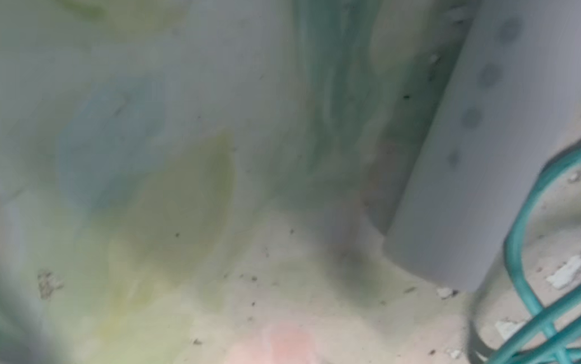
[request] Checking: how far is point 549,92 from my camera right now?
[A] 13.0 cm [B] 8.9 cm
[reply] B
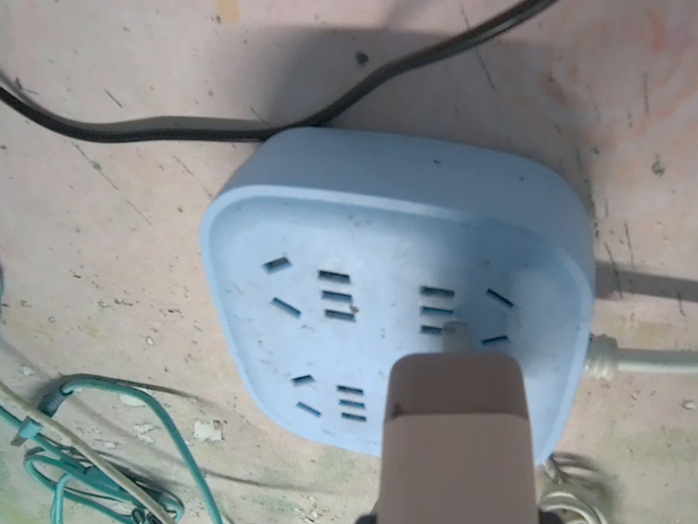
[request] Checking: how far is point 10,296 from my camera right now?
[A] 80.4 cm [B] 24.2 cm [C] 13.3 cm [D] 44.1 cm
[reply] B
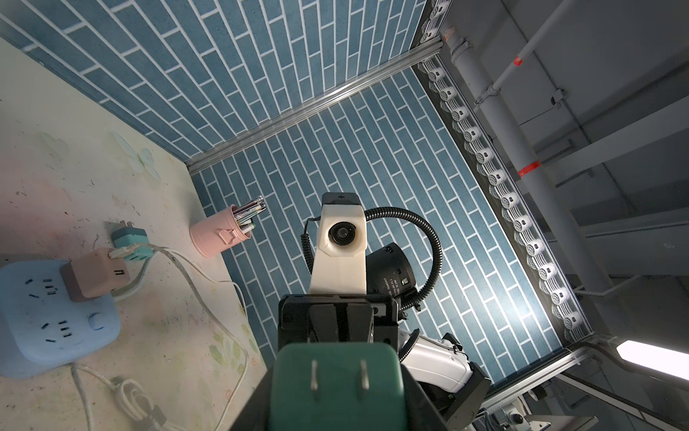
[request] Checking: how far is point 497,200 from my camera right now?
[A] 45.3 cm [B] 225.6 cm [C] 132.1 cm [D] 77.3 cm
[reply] D
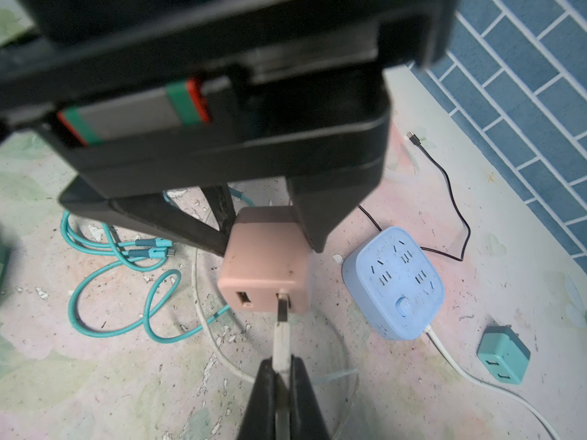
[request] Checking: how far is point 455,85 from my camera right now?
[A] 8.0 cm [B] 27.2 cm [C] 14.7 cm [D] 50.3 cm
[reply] D
